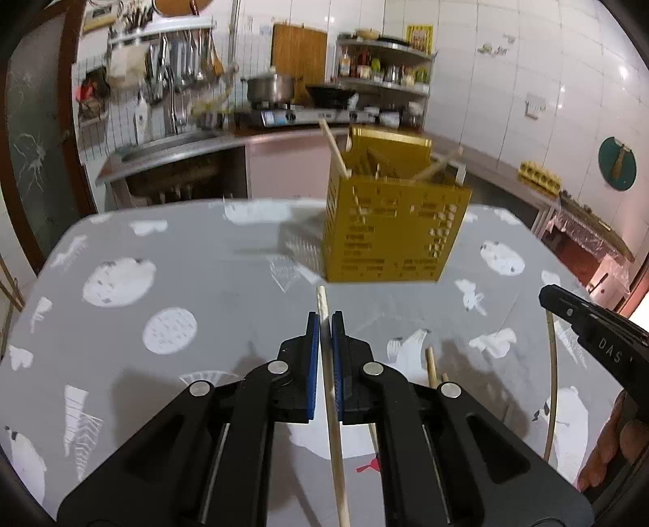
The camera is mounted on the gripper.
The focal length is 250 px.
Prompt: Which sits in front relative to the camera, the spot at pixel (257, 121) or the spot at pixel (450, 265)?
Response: The spot at pixel (450, 265)

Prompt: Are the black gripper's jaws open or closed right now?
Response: The jaws are nearly closed, with a thin stick between the tips.

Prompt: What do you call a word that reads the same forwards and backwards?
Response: It's called a palindrome.

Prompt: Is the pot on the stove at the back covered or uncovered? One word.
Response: Covered

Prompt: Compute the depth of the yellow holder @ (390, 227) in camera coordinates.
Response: Approximately 25.2 centimetres

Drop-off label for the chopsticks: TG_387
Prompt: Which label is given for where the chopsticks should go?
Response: TG_387

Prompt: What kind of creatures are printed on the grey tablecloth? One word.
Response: Fish

